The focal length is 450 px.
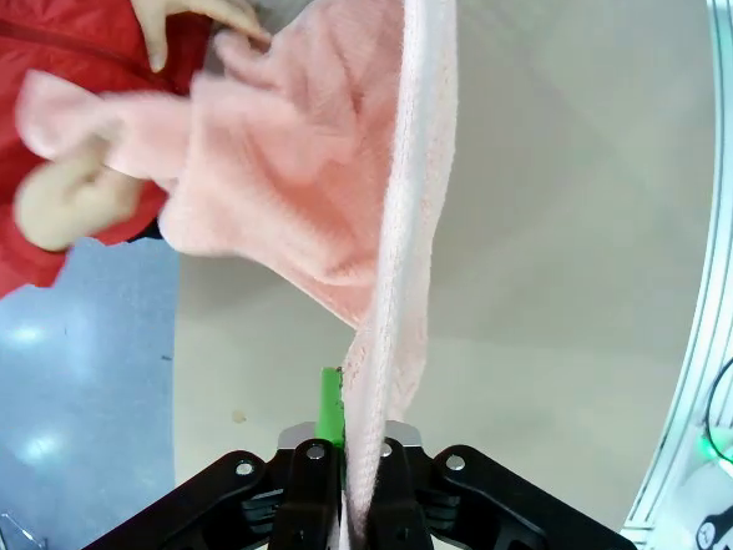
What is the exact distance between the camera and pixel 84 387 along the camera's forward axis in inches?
69.01

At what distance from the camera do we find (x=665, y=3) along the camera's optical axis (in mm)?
357

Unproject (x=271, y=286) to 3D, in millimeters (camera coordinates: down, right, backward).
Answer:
(13, -107, -498)

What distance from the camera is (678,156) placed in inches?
14.90

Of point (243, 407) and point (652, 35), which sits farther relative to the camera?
point (243, 407)

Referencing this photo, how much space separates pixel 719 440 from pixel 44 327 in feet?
8.069

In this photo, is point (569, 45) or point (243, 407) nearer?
point (569, 45)

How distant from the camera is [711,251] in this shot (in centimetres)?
49.8

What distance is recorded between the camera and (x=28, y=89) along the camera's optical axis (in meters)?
0.272

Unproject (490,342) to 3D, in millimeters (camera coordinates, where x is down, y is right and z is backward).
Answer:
(69, 127, -448)

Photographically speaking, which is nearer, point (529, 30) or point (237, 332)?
point (529, 30)

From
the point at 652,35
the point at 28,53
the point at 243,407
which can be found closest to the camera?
the point at 28,53

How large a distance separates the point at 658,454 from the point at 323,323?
0.530m

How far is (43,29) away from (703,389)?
0.881m

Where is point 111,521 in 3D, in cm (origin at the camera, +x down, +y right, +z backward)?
(128.7, -131.3, -183.7)

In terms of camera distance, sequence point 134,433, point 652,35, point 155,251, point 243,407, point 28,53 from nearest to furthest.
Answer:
point 28,53 → point 652,35 → point 243,407 → point 155,251 → point 134,433

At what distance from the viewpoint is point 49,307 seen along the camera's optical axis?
69.47 inches

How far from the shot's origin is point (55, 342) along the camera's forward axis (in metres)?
1.777

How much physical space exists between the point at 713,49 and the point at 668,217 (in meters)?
0.211

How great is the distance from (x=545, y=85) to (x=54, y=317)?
7.099 ft

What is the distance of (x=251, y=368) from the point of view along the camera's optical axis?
1.692ft

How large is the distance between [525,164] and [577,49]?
140mm

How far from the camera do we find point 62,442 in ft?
6.091
